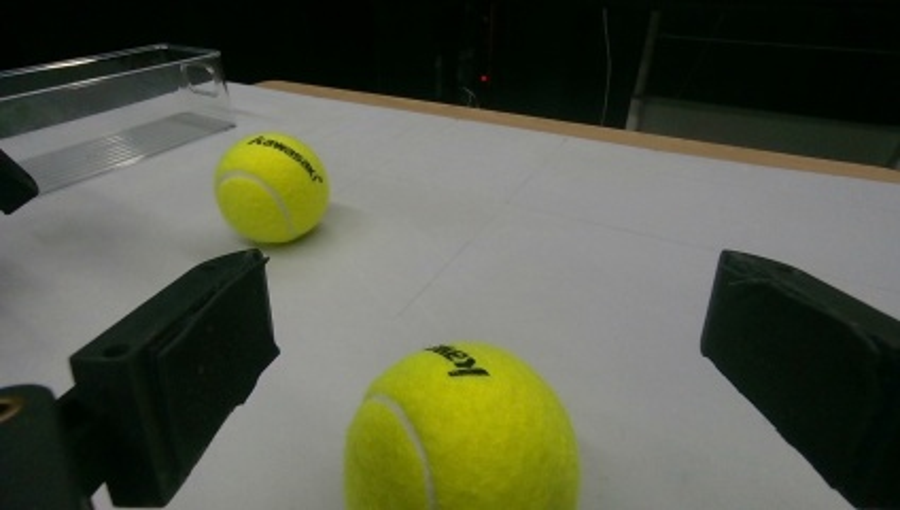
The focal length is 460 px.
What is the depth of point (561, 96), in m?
1.730
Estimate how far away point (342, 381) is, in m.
0.198
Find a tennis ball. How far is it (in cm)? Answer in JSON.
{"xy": [461, 445], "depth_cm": 10.2}
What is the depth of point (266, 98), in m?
0.566
